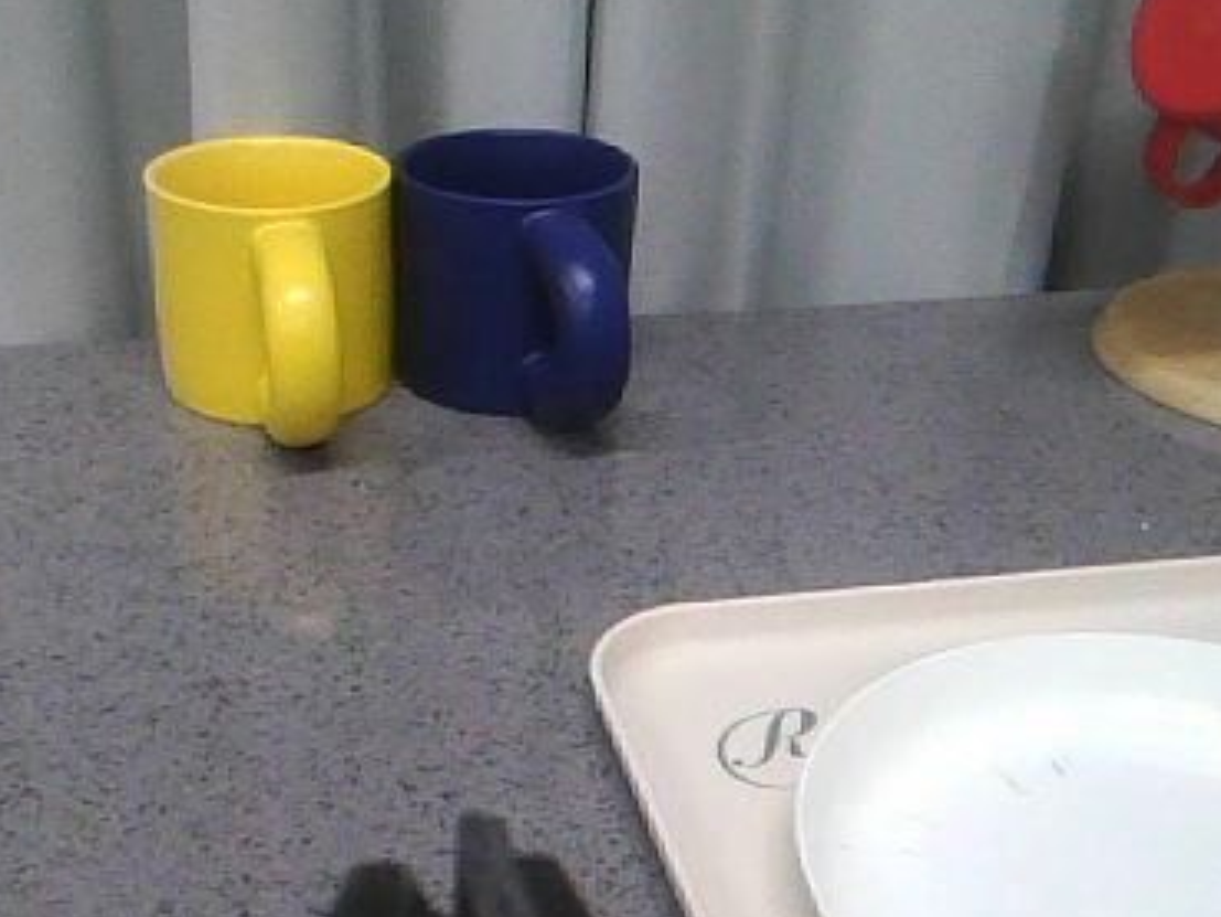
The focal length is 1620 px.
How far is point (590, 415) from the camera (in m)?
0.562
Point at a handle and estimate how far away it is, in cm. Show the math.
Position in the image: (580, 375)
Endpoints: (574, 426), (579, 217)
Apparent size = √((579 − 574)² + (426 − 217)²) = 209 px
Physical size ≈ 7.0 cm
Distance from the camera = focal length × physical size / apparent size = 1620 × 7.0 / 209 = 54.3 cm
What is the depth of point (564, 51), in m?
0.615
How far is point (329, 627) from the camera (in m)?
0.469
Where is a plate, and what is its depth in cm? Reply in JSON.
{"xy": [1159, 895], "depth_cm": 37.0}
